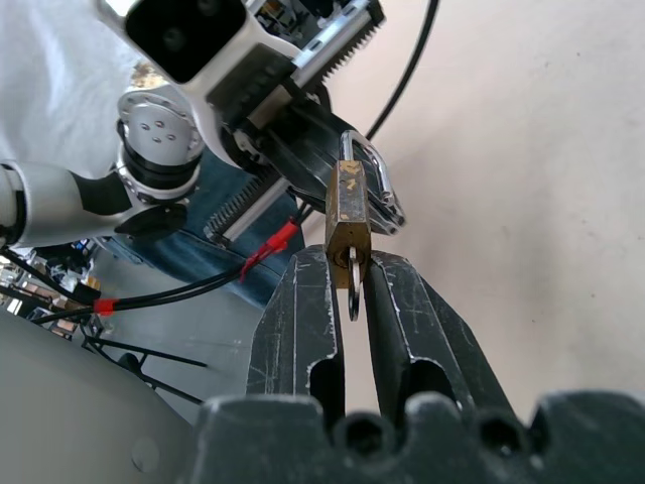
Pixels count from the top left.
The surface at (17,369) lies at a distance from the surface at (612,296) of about 28.2 centimeters.
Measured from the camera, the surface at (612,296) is 17.1 centimeters away.
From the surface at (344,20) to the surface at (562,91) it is 16.2 centimeters.
